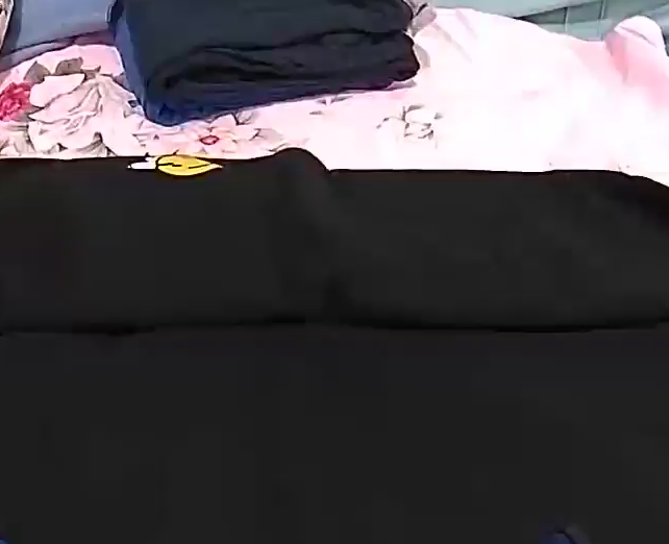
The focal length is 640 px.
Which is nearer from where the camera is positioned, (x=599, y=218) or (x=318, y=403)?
(x=318, y=403)

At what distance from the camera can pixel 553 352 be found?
30.7 cm

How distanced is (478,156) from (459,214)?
10.1 cm

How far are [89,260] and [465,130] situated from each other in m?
0.304

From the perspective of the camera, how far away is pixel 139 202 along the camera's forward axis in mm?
342

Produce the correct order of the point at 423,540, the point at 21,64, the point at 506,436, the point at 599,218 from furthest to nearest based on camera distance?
the point at 21,64 → the point at 599,218 → the point at 506,436 → the point at 423,540

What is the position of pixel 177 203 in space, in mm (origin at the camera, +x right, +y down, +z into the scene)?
(-85, -39, 345)

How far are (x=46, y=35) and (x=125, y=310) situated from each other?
38.4 centimetres

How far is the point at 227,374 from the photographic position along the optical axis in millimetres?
277

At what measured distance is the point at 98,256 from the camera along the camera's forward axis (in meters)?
0.309

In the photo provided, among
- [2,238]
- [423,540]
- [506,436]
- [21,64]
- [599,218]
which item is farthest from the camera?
[21,64]

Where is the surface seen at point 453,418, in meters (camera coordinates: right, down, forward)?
(0.052, 0.062, 0.268)

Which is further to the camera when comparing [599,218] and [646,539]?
[599,218]

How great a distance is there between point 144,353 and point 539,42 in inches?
20.79

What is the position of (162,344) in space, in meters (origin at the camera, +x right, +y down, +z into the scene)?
(-0.080, 0.033, 0.288)

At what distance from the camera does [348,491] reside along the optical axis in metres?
0.236

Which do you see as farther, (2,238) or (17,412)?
(2,238)

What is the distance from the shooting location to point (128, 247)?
1.035 ft

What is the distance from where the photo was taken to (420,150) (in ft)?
1.512

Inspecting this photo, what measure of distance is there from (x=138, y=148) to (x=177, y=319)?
18.9 cm

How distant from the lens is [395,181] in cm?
40.8

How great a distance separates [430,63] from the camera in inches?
22.73

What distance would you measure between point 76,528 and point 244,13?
0.393 m
